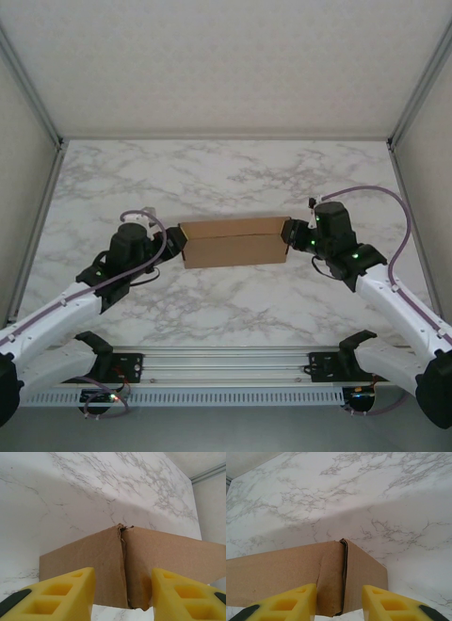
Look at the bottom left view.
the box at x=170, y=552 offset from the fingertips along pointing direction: 0.03 m
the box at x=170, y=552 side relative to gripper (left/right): right
